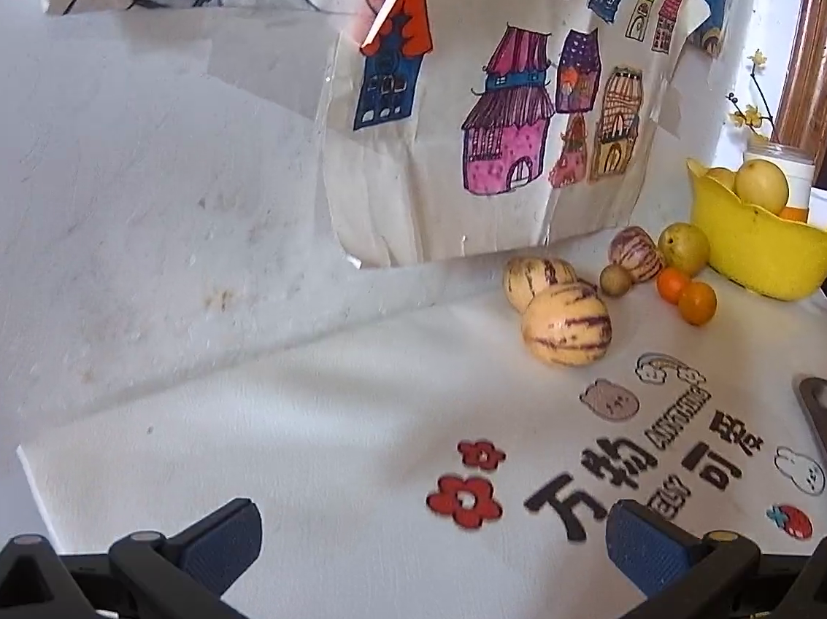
With the yellow bowl at 766,254 as reference, answer right or left: where is the smaller striped fruit at 564,323 in the image?
Answer:
left
From what you can see, is the smaller striped fruit at 564,323 too wide to fit between fingers opened to 30 mm? Return a boolean.
Answer:
true
When the smaller striped fruit at 564,323 is moved over to the yellow bowl at 766,254, does it end up farther from the camera or closer to it?
Answer:
farther
